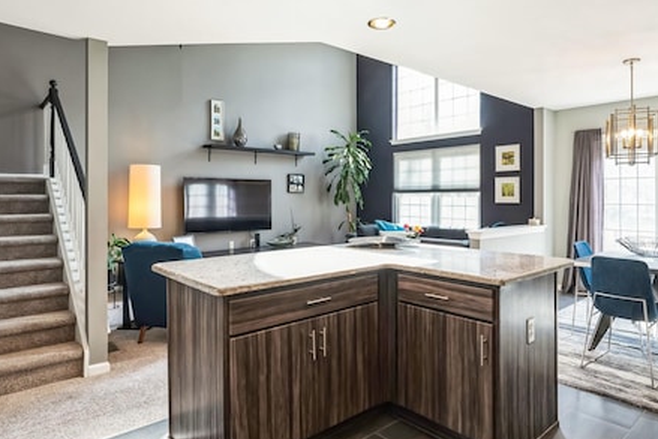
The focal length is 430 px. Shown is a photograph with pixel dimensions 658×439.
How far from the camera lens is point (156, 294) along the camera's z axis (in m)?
3.67

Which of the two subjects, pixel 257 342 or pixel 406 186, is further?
pixel 406 186

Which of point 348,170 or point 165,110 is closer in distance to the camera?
point 165,110

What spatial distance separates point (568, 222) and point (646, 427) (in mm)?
3541

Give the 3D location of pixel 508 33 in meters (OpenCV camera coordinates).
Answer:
(1.26, -1.30, 2.86)

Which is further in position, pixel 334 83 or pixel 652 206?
pixel 334 83

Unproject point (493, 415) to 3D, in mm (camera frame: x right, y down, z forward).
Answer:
(751, 882, 1967)

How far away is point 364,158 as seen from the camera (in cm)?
775

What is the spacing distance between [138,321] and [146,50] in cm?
378

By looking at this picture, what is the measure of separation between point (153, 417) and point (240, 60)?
17.7ft

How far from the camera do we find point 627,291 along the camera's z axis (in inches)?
112

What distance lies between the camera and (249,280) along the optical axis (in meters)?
1.86

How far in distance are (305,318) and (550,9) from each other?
7.48ft

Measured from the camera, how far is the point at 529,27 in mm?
2739

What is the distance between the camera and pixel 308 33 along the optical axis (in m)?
2.94

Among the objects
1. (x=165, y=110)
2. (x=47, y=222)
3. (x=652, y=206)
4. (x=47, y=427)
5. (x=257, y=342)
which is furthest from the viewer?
(x=165, y=110)

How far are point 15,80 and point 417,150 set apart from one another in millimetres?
5613

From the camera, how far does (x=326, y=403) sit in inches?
84.4

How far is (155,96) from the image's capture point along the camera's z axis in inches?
232

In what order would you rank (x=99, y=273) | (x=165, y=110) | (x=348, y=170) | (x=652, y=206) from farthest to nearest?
(x=348, y=170) > (x=165, y=110) > (x=652, y=206) > (x=99, y=273)

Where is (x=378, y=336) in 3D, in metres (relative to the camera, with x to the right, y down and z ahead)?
(0.27, 0.62, 2.34)

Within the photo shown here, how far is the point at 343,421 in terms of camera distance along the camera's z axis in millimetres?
2273

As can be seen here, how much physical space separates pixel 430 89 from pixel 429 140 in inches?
36.1
